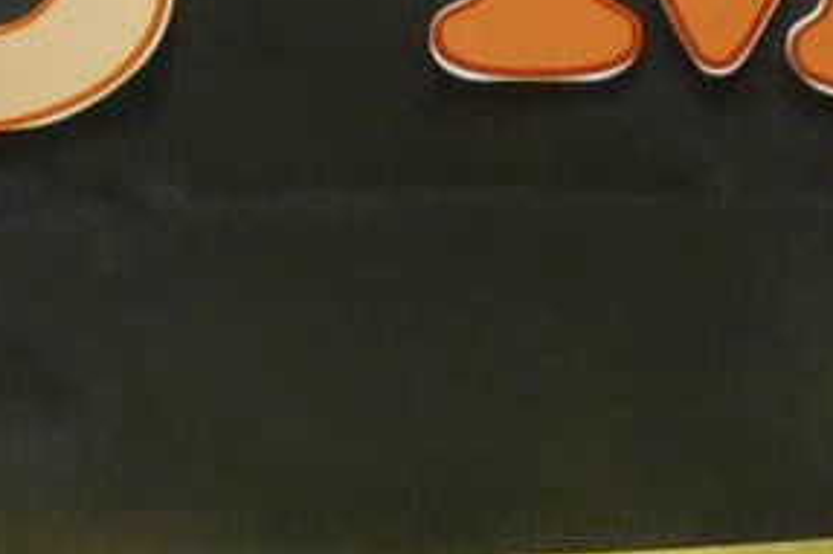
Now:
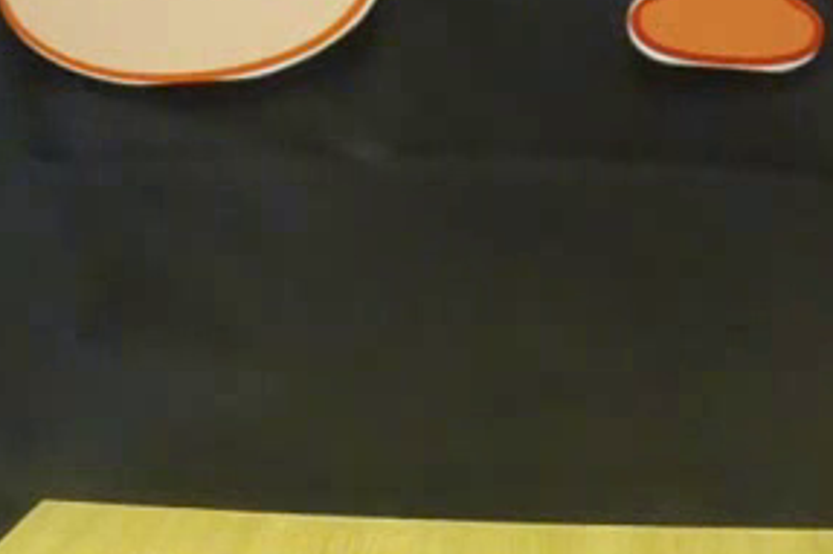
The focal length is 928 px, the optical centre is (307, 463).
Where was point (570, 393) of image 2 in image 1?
[397, 429]
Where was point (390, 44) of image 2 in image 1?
[185, 80]
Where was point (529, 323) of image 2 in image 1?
[348, 361]
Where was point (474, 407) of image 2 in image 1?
[299, 449]
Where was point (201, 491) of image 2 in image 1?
[40, 549]
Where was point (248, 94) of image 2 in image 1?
[45, 141]
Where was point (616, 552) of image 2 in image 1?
out of view
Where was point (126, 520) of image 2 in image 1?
out of view
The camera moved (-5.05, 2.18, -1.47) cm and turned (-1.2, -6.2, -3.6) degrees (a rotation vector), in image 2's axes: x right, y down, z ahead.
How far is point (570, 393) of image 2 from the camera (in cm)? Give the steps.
Same point in image 1: (397, 429)
Lens distortion: too large to triangulate
Depth by eye: about 59.8 cm
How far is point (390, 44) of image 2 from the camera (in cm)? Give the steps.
Same point in image 1: (185, 80)
Lens distortion: too large to triangulate
Depth by eye: about 49.5 cm
